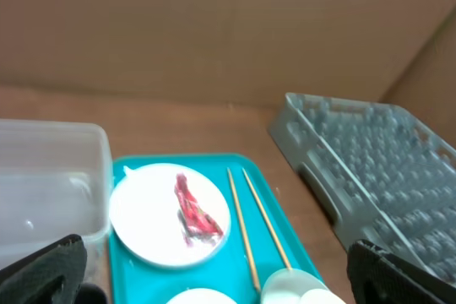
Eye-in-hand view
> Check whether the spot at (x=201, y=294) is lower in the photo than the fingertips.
Yes.
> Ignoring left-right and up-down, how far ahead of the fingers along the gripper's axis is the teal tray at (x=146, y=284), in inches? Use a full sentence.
Only counting the approach direction, the teal tray at (x=146, y=284) is forward of the fingertip plane by 6.8 in.
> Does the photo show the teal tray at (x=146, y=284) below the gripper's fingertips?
Yes.
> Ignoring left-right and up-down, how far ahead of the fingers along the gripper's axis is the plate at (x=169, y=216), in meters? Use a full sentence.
Looking down the gripper's axis, the fingertips are behind the plate at (x=169, y=216) by 0.275 m.
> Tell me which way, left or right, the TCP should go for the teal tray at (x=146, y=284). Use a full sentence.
Compared with the jaws, the teal tray at (x=146, y=284) is off to the left.
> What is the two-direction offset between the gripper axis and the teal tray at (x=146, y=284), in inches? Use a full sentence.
To center the teal tray at (x=146, y=284) on the tool axis, the gripper moves 3.7 in to the left and 9.4 in down.
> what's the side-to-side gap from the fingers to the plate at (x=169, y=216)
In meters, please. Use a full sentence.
For the fingers to line up with the plate at (x=169, y=216), the hand should shift 0.077 m to the left.
